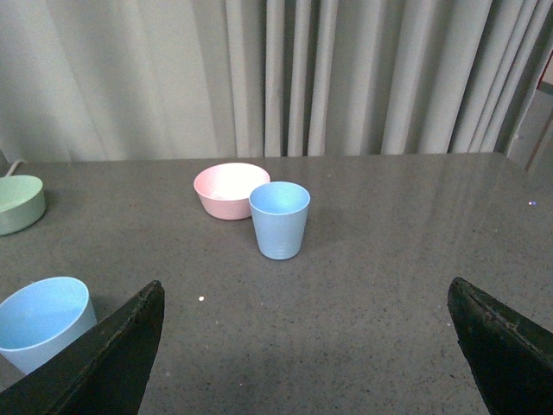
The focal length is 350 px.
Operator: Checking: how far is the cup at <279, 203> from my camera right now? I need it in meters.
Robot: 0.468 meters.
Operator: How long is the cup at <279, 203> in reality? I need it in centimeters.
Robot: 10.3 centimeters.
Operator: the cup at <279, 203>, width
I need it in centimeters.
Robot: 6.3 centimeters.
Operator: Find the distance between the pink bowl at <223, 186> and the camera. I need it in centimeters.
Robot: 58.4 centimeters.
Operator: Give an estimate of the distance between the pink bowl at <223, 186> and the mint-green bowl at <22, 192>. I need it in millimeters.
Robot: 324 millimeters.
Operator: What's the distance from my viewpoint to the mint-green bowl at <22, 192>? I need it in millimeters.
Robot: 552 millimeters.
